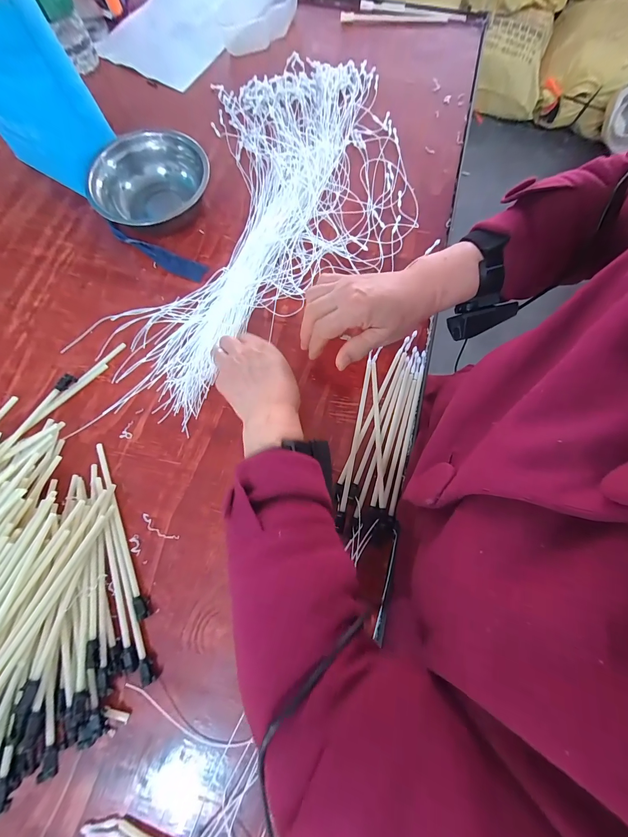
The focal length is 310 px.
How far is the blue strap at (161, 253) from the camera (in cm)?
43.5
